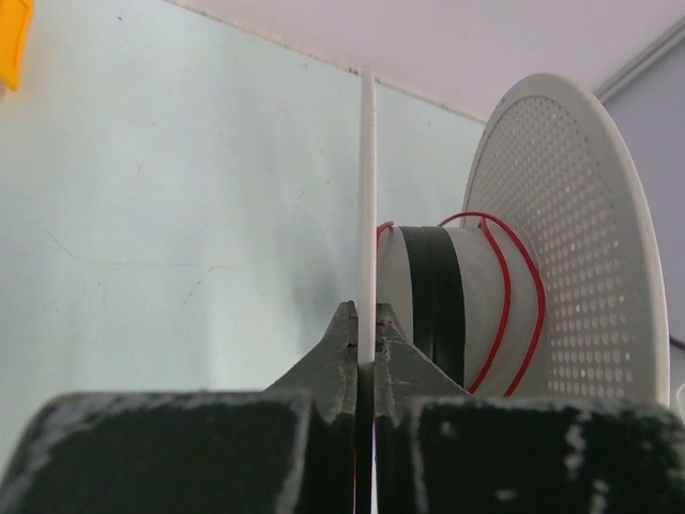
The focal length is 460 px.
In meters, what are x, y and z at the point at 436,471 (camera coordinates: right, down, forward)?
(0.007, 0.015, 0.032)

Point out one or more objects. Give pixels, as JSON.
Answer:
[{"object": "cables", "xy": [507, 290]}]

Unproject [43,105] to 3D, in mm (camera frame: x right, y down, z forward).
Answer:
(-288, -146, 462)

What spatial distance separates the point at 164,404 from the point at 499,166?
0.18 metres

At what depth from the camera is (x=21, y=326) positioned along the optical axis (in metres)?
0.36

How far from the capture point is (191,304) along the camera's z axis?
1.436 ft

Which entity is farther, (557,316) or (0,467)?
(0,467)

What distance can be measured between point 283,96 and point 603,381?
610mm

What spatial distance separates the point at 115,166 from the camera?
0.47 meters

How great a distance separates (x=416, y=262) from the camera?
162mm

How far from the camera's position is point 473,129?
0.89m

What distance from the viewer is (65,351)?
1.215 ft

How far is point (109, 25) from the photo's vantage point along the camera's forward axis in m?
0.55

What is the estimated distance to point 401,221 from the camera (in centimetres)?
64.8

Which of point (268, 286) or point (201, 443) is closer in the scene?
point (201, 443)

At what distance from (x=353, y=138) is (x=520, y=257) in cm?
55.4

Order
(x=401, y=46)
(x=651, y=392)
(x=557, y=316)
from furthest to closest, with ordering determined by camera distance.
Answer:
(x=401, y=46), (x=557, y=316), (x=651, y=392)

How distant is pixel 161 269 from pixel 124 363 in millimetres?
93
